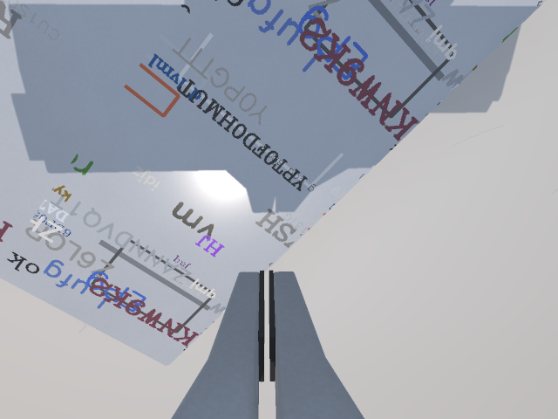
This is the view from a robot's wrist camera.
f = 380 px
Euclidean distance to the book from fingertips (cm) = 4.4
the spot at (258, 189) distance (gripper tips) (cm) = 3.3
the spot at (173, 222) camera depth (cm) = 11.4
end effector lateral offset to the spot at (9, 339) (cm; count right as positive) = -11.1
